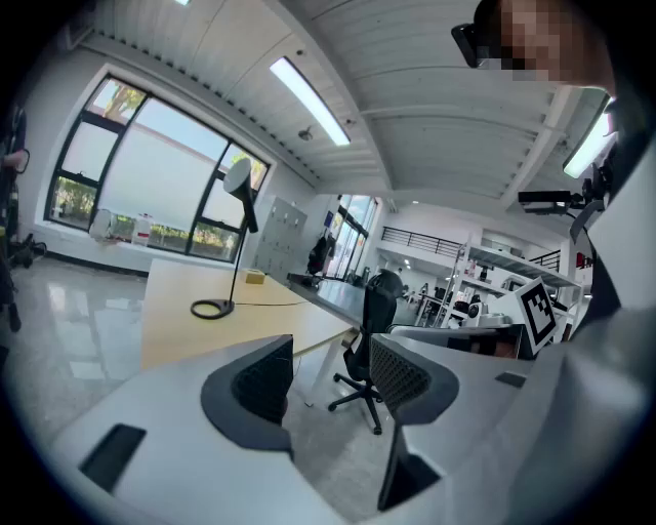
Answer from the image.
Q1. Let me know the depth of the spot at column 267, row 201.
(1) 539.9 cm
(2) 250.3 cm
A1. (2)

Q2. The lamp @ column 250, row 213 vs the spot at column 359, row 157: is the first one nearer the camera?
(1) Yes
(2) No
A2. (1)

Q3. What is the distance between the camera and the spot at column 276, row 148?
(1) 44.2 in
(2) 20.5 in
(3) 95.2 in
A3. (3)

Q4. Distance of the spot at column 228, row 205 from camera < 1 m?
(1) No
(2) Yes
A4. (1)

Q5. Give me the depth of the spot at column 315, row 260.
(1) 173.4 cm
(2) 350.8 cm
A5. (2)

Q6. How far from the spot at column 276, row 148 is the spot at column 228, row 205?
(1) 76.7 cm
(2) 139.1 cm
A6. (2)

